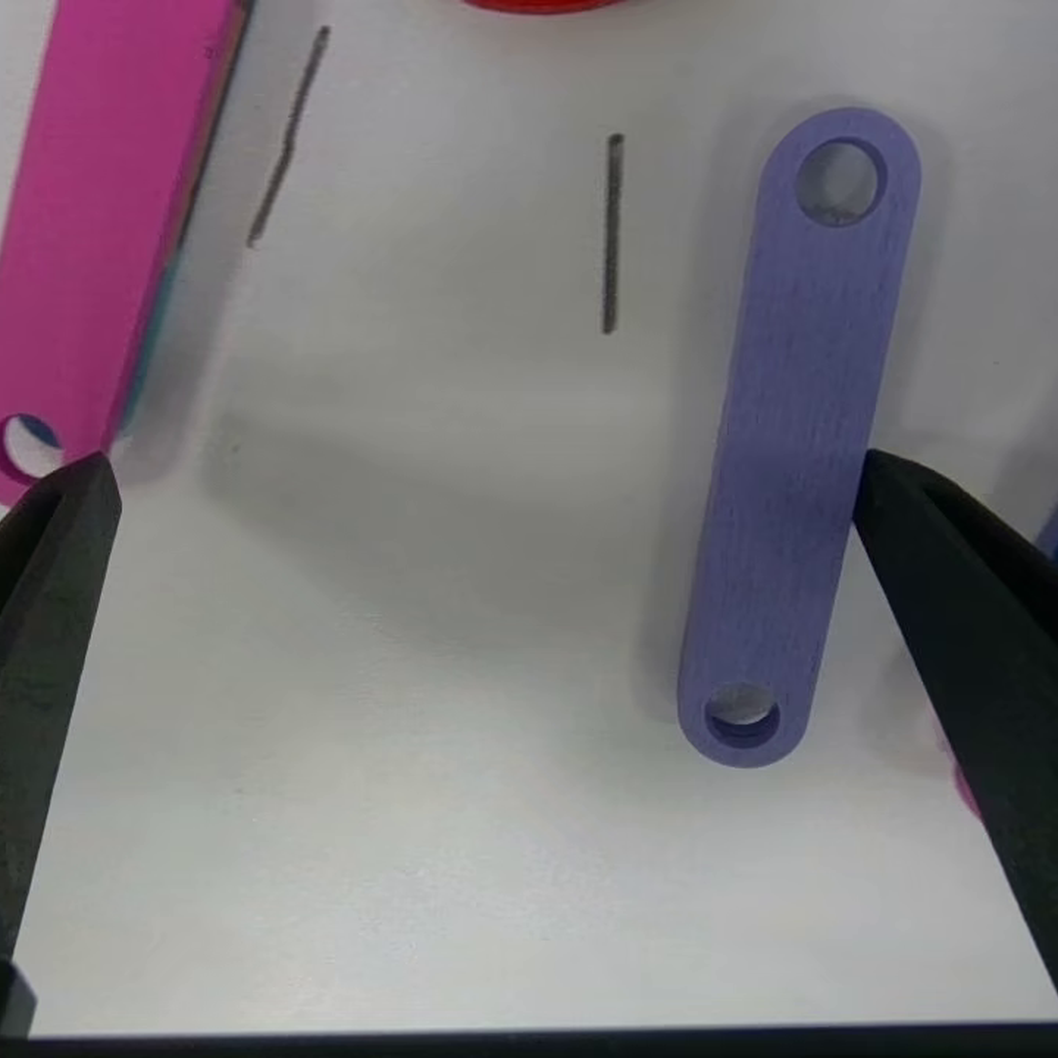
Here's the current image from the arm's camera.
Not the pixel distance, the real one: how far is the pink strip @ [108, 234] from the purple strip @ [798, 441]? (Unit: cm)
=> 9.3 cm
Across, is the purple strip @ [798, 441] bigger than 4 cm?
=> No
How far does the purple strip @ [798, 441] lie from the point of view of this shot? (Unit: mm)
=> 124 mm
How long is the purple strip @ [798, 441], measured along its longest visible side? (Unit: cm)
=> 9.0 cm
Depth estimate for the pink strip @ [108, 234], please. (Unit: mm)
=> 119 mm
